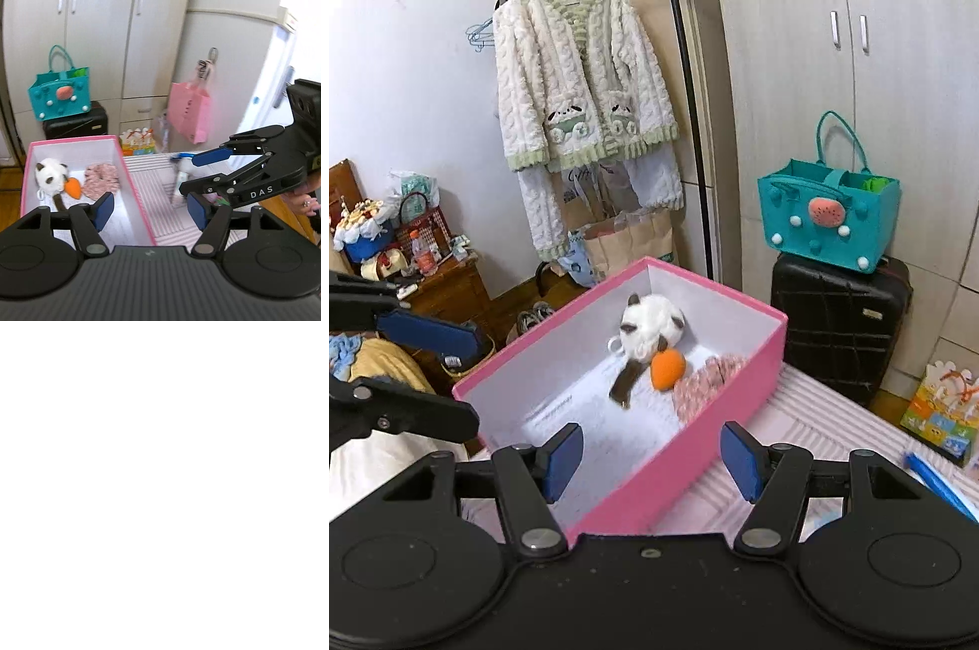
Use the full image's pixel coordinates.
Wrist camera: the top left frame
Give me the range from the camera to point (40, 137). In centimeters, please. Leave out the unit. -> 101.7
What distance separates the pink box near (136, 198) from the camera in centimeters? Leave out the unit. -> 32.0
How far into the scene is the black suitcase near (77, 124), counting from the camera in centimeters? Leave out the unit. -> 86.4
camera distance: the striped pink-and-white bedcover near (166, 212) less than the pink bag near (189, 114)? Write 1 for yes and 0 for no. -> 1
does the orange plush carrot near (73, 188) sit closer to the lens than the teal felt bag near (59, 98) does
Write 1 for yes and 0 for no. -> 1
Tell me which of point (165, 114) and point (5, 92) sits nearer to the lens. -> point (5, 92)
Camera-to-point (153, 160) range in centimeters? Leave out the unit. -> 55.4
